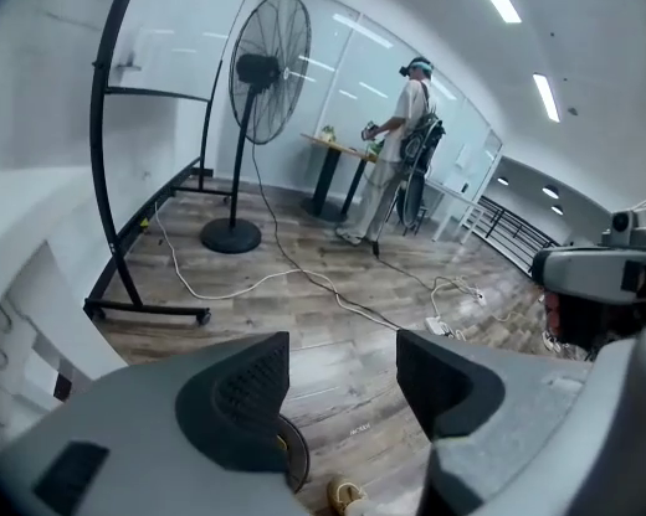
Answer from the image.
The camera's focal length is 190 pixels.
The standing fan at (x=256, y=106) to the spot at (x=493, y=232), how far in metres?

The distance is about 5.59 m.

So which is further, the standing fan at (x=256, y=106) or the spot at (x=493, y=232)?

Looks like the spot at (x=493, y=232).

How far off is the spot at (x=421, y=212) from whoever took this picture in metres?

Maybe 2.38 m.

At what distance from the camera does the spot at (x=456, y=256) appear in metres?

2.31 m, roughly.

